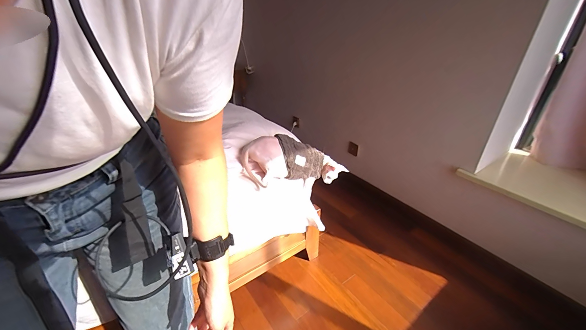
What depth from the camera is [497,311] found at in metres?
1.13

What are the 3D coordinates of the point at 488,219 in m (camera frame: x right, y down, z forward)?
(0.942, 0.264, 1.246)

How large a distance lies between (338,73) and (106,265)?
181.3 cm

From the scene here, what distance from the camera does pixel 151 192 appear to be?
46.4cm

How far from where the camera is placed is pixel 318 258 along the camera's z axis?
4.520 ft

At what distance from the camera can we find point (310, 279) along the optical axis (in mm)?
1259

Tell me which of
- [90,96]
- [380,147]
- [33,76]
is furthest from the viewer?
[380,147]

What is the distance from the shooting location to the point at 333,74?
1.95 metres

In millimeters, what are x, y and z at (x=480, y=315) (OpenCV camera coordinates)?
(812, 654, 1121)

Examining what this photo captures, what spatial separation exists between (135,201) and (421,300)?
4.105 ft

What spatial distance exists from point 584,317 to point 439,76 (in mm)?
1151

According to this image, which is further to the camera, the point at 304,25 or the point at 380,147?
the point at 304,25

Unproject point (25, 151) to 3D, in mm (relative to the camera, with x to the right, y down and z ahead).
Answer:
(-211, -11, 204)

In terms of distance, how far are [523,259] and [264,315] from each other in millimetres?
1188

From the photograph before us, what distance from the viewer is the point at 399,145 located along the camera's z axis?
1.65 meters

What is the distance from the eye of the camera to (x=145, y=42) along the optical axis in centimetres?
19.1

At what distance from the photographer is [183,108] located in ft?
0.91

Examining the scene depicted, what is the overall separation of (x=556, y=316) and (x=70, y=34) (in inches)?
65.62

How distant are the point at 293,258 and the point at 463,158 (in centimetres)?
98.8

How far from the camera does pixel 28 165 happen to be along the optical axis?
0.723 ft

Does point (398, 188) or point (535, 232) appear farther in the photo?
point (398, 188)

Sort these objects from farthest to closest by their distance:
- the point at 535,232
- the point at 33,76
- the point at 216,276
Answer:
1. the point at 535,232
2. the point at 216,276
3. the point at 33,76
